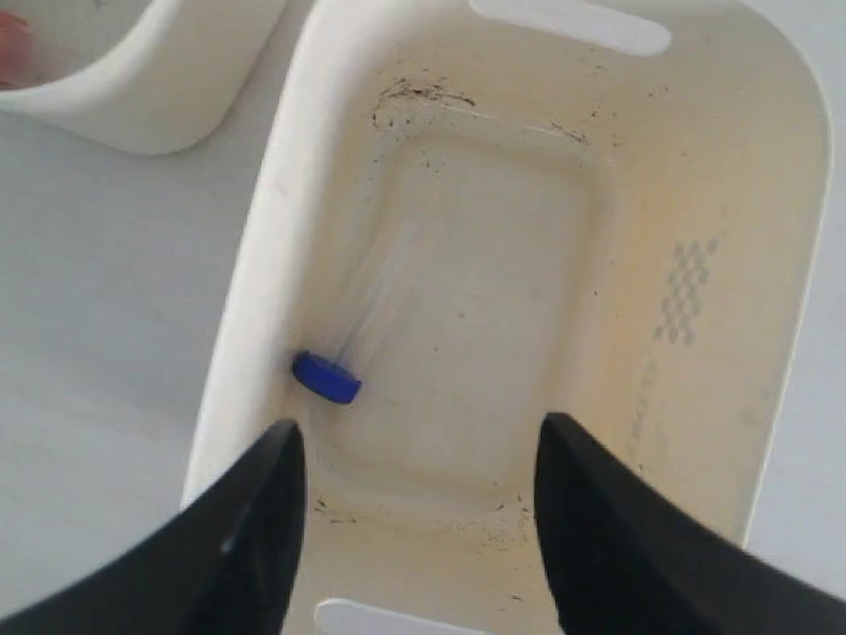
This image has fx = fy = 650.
The blue-capped tube located at <348, 338> right of the gripper?
Answer:
no
How far away along the pointing direction is the blue-capped tube located at <348, 338> from the gripper fingertips?
Answer:
Looks like 21.2 centimetres.
